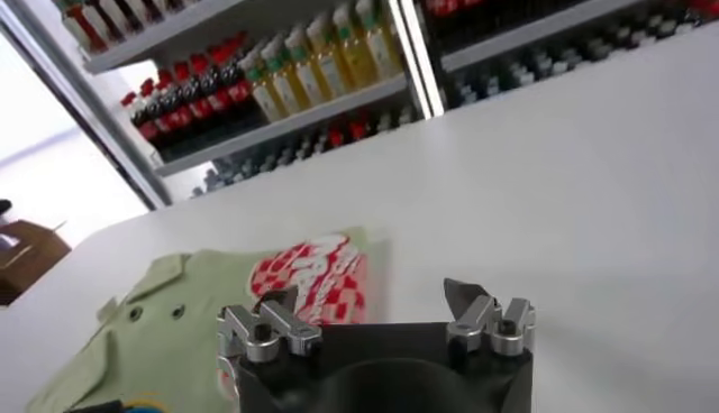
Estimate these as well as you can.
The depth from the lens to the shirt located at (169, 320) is 0.372 m.
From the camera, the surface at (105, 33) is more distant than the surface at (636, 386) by 0.872 m.
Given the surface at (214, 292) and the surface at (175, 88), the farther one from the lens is the surface at (175, 88).
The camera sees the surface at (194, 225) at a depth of 0.553 m.
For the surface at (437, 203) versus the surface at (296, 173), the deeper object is the surface at (296, 173).
